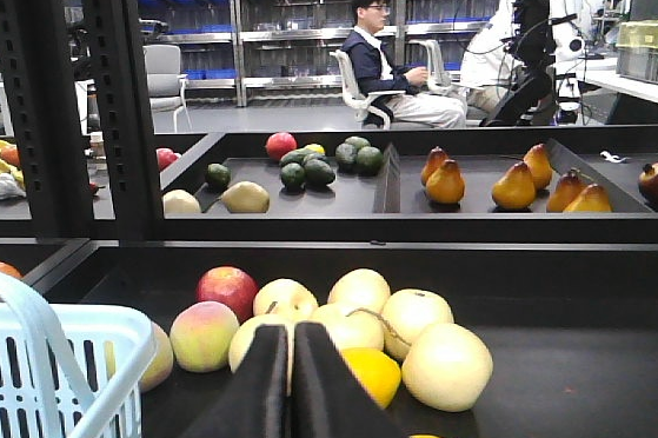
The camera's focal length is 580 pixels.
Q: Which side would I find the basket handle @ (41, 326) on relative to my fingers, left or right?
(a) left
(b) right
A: a
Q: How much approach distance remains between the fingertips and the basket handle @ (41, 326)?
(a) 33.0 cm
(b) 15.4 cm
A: b
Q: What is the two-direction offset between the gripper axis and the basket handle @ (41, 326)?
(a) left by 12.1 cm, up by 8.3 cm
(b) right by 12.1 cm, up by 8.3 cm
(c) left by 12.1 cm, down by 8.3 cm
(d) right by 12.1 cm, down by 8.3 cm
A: c
